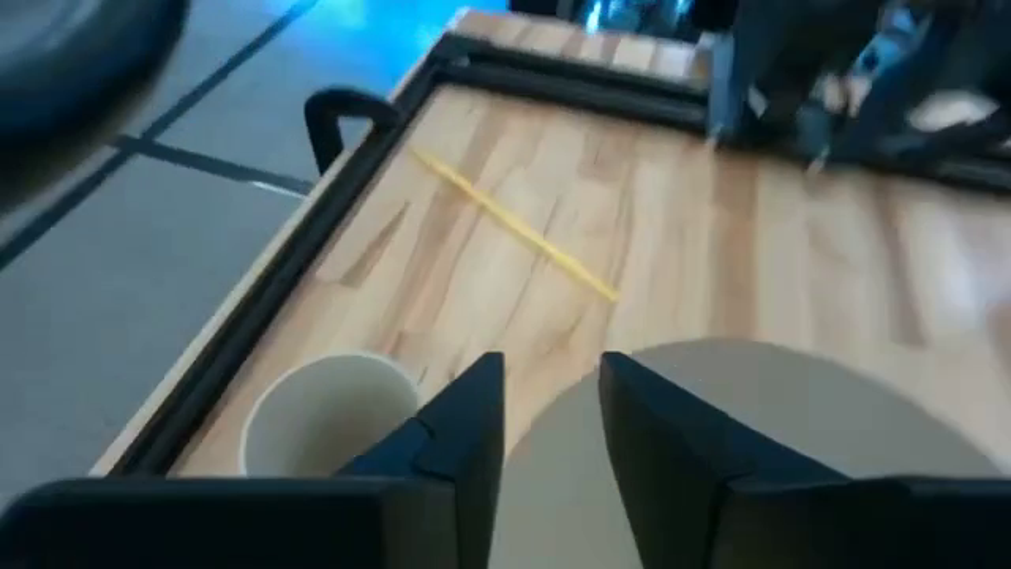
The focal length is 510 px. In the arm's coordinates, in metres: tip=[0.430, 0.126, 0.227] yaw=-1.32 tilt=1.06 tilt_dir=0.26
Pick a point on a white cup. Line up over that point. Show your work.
White cup: at (324, 413)
Going straight down, the gripper lands: below the image
Error right in the image ~ -0.110 m
Error up in the image ~ 0.066 m
Image right, in the arm's axes = (cos(yaw), sin(yaw)) = (cos(-1.32), sin(-1.32)) = (0.248, -0.969)
Image up, in the arm's axes = (-sin(yaw), cos(yaw)) = (0.969, 0.248)
Move = error right * image right + error up * image up = -0.110 * (0.248, -0.969) + 0.066 * (0.969, 0.248) = (0.037, 0.123) m
Target = tip + move = (0.430, 0.126) + (0.037, 0.123) = (0.467, 0.249) m
Distance to move = sqrt(0.037**2 + 0.123**2) = 0.128 m
Lined up already (within 0.02 m)? 0.128 >= 0.02, so no
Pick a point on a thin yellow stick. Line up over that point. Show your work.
Thin yellow stick: at (514, 226)
Going straight down, the gripper lands: below the image
Error right in the image ~ -0.012 m
Error up in the image ~ 0.287 m
Image right, in the arm's axes = (cos(yaw), sin(yaw)) = (cos(-1.32), sin(-1.32)) = (0.248, -0.969)
Image up, in the arm's axes = (-sin(yaw), cos(yaw)) = (0.969, 0.248)
Move = error right * image right + error up * image up = -0.012 * (0.248, -0.969) + 0.287 * (0.969, 0.248) = (0.275, 0.083) m
Target = tip + move = (0.430, 0.126) + (0.275, 0.083) = (0.705, 0.209) m
Distance to move = sqrt(0.275**2 + 0.083**2) = 0.287 m
Lined up already (within 0.02 m)? 0.287 >= 0.02, so no
